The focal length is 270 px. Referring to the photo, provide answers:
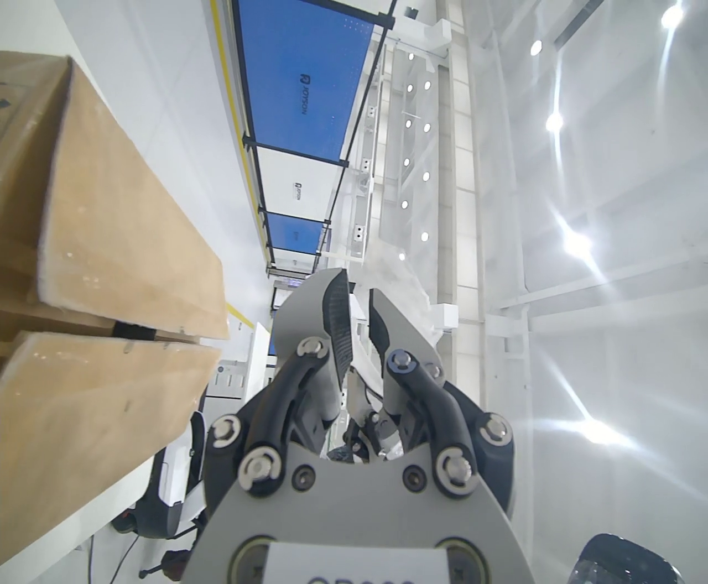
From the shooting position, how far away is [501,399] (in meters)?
5.072

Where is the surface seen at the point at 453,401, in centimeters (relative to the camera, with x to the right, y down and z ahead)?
(2.6, 3.1, 7.5)

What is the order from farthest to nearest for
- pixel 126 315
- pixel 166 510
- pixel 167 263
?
1. pixel 166 510
2. pixel 167 263
3. pixel 126 315

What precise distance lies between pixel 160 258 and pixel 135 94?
1.515 m

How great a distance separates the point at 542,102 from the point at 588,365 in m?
4.880

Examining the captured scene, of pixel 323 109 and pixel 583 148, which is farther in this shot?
pixel 583 148

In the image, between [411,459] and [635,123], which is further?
[635,123]

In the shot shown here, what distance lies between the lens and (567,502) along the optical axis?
376.7cm

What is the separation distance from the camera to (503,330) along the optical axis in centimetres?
521.4

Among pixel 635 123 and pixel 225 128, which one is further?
pixel 635 123

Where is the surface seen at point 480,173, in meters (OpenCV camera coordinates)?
(2.820, -2.840, 6.253)

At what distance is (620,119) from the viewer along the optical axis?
3.532 m

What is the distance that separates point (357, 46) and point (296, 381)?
2.478 metres

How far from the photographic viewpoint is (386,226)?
7363 millimetres

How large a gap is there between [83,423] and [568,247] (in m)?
5.526

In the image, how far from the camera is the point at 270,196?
3603 millimetres

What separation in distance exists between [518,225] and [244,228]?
5.026 m

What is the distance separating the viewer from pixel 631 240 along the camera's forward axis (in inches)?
135.03

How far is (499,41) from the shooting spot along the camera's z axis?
574.9 centimetres

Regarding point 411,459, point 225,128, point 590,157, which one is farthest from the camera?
point 590,157

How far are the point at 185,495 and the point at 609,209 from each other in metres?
5.747

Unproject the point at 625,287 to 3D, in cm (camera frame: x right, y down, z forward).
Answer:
(369.0, -6.1, 349.9)

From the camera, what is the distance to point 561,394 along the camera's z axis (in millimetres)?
4172
